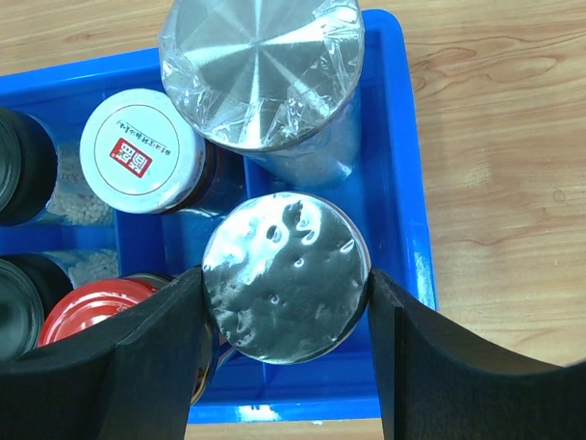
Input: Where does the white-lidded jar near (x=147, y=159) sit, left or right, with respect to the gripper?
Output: left
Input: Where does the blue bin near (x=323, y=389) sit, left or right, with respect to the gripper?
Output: right
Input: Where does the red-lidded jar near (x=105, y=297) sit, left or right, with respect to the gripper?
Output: left
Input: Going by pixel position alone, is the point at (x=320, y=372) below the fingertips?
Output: yes
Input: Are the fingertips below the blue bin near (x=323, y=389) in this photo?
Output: no
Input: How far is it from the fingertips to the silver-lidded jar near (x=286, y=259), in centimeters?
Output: about 1.9 cm
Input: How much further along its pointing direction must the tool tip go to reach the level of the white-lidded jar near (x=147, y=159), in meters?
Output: about 0.073 m
